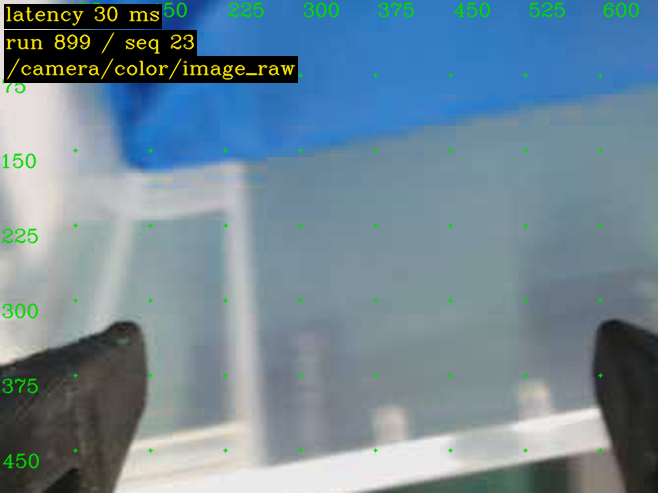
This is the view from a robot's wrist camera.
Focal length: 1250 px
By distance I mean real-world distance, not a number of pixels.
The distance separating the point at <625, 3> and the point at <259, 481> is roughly 7.2 inches.
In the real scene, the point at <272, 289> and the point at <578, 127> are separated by 4.3 inches, point to point.
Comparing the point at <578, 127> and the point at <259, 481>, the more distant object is the point at <578, 127>.
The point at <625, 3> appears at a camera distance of 13.9 inches.
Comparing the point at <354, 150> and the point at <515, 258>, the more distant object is the point at <354, 150>.
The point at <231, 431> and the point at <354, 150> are 5.0 inches apart.
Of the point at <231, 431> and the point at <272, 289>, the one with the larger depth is the point at <272, 289>.
